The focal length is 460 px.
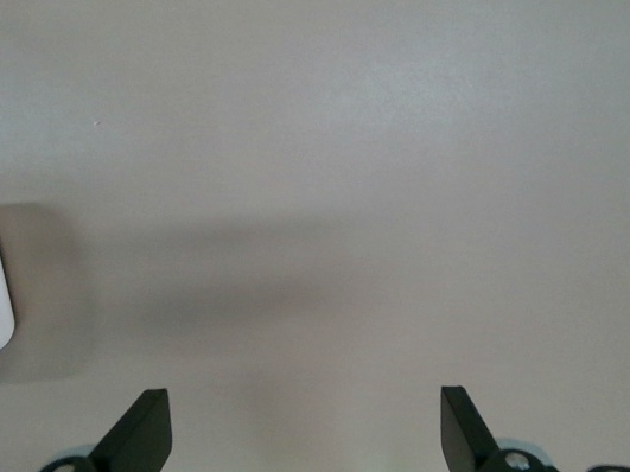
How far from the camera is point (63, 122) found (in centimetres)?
61.2

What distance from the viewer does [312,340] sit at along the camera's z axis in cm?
65.0

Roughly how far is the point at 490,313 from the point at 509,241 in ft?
0.343

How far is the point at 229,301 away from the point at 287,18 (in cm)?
38.1

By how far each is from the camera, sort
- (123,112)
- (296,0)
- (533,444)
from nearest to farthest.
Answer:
(296,0)
(123,112)
(533,444)

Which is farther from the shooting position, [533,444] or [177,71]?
[533,444]

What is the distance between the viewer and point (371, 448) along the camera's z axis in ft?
2.225

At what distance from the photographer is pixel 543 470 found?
99 mm

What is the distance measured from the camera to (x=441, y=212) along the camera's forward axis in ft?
1.988

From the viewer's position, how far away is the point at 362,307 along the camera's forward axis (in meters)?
0.637

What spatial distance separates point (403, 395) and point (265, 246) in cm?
29.3

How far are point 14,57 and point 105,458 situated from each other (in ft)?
2.125

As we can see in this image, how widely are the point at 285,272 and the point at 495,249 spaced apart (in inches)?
11.30

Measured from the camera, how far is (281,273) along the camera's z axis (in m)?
0.634

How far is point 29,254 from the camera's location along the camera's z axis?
0.650 m

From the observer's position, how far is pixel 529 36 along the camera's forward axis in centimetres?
55.8

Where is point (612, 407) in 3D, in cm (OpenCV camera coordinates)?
(43.2, 24.9, 64.4)

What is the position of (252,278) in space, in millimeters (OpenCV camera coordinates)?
(-86, 58, 637)

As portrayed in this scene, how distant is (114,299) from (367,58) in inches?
18.67

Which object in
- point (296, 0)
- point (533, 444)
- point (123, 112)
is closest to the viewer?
point (296, 0)

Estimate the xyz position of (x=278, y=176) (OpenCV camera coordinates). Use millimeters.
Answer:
(-48, -79, 609)

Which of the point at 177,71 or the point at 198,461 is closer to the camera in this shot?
the point at 177,71

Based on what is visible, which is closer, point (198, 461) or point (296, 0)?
point (296, 0)
